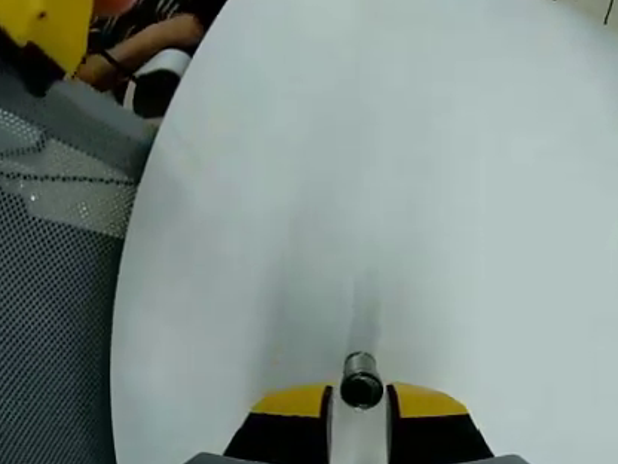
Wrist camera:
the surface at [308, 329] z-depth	16.5 cm
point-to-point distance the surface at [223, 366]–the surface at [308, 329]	5.5 cm
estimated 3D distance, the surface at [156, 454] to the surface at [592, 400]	29.5 cm
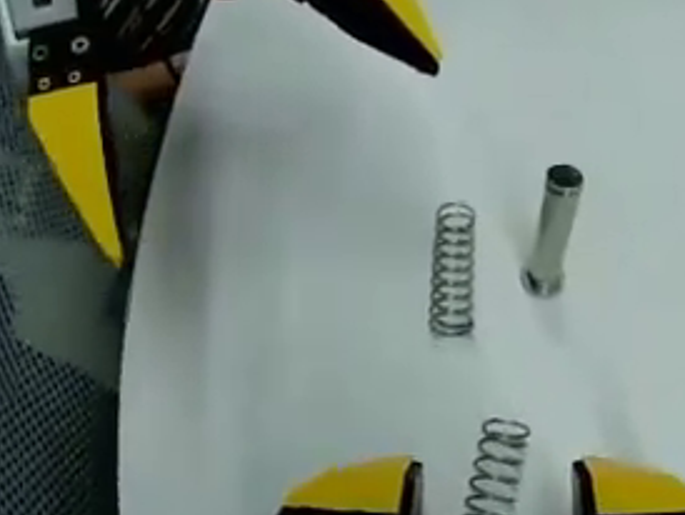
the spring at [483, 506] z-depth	14.9 cm
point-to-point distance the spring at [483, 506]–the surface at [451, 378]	4.6 cm
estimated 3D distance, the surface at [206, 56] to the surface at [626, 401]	32.0 cm
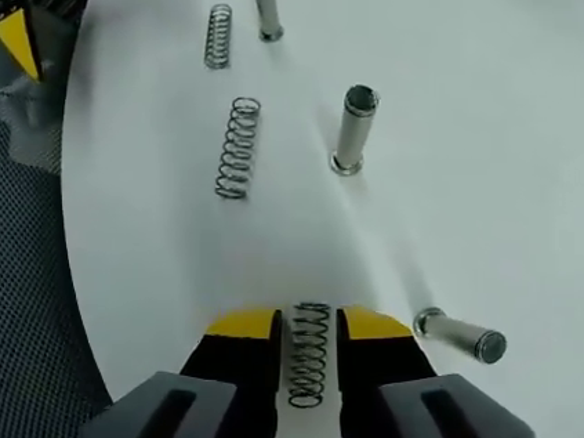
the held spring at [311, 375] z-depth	12.5 cm
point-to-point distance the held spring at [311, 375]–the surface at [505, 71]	23.1 cm
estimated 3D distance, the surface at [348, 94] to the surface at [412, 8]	15.4 cm
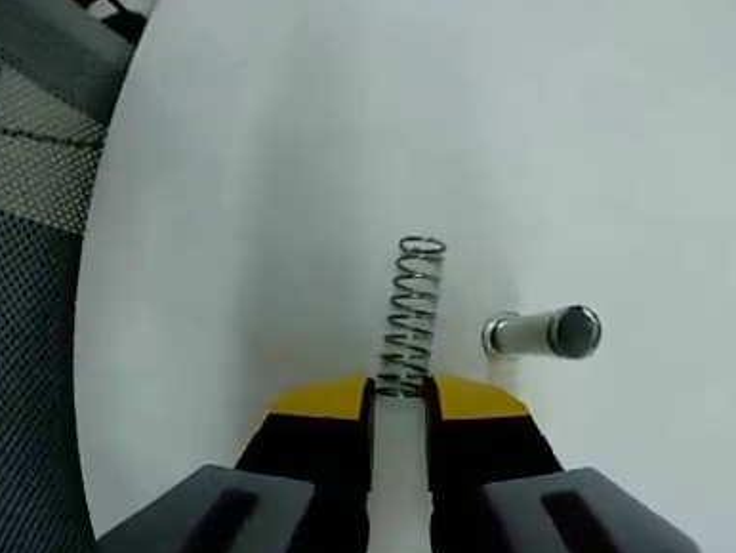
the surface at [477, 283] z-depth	13.4 cm
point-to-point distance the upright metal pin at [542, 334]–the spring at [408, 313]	5.6 cm
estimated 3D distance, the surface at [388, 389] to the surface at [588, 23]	19.1 cm
